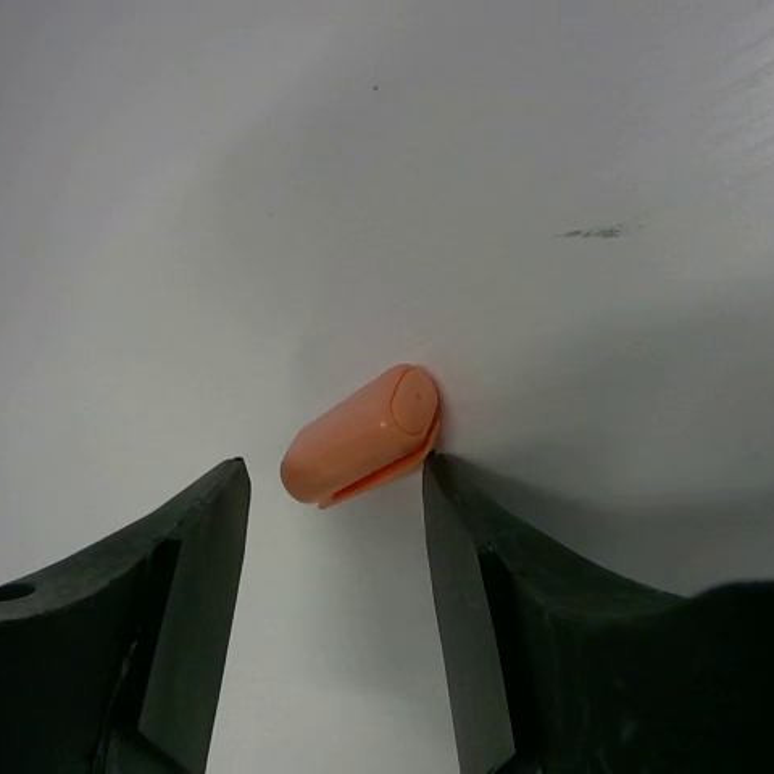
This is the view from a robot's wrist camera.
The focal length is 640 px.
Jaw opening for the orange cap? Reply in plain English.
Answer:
The orange cap: about 21 millimeters.
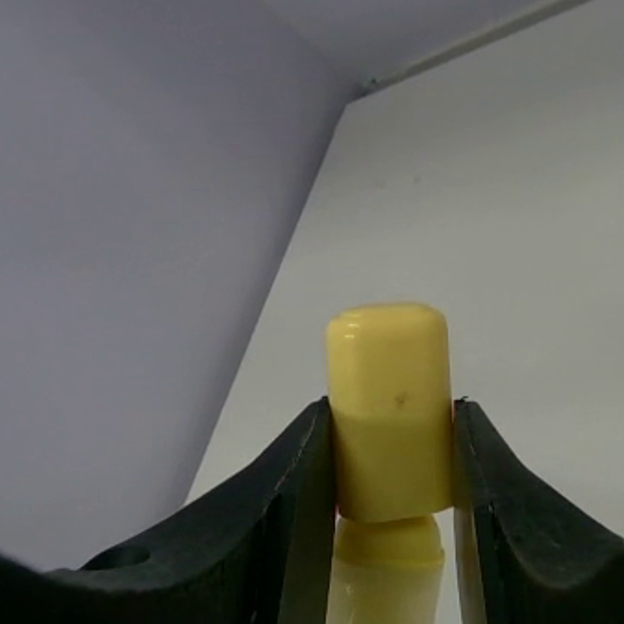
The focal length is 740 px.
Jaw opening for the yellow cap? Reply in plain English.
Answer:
The yellow cap: about 23 millimeters.
